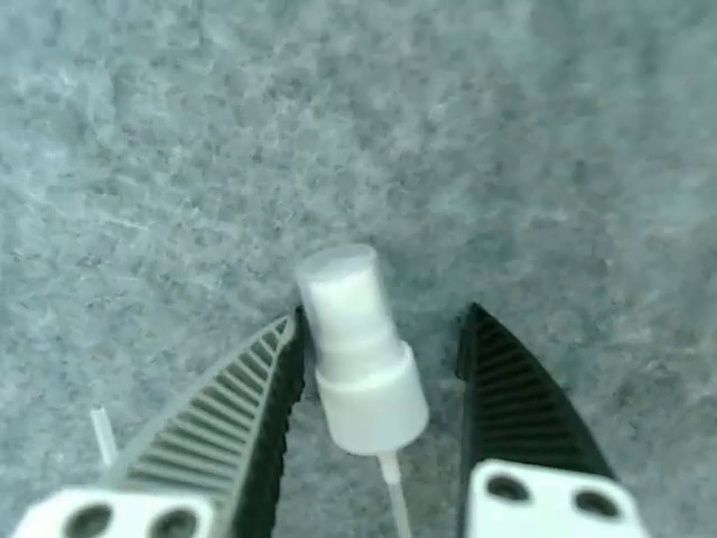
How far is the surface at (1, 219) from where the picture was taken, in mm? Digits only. 109
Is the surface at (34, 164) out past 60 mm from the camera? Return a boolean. True
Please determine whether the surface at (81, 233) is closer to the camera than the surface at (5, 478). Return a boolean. True
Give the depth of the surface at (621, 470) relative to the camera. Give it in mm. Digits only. 140
